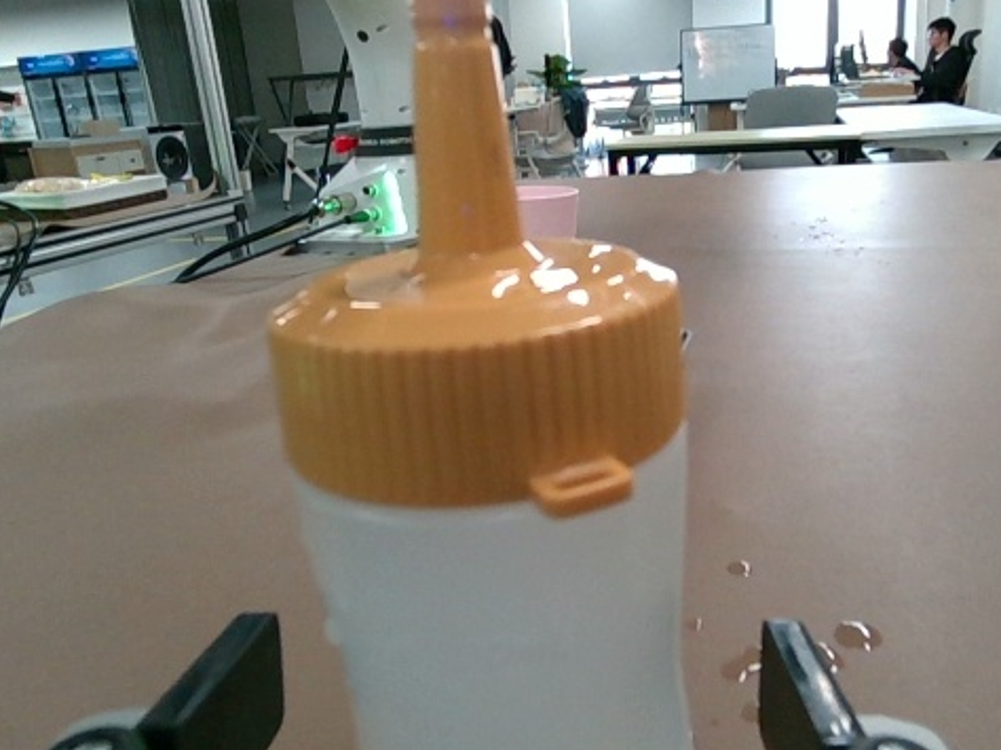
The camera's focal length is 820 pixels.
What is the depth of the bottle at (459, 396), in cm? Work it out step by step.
Actual size ≈ 4.2 cm
Edge pixels: (278, 405), (685, 385)
Size in the image = sqrt((685 - 278)^2 + (405 - 385)^2) = 407 px
Depth = focal length * actual size / size in the image = 820 * 4.2 / 407 = 8.5 cm
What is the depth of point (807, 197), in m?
1.252
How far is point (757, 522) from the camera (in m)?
0.350
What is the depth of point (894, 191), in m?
1.247
